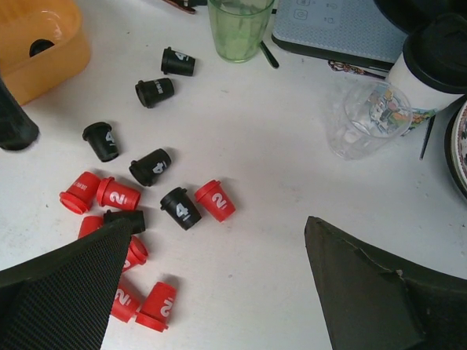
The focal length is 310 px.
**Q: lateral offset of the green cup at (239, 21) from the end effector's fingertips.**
Right: 3.0 cm

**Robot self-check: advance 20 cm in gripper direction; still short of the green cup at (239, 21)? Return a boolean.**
True

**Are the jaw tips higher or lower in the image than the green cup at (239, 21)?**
Lower

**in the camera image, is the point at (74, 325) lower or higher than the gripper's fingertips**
Lower

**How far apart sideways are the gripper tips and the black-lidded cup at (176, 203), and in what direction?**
Left: 3.9 cm

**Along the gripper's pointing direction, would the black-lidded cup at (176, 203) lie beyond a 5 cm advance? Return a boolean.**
True

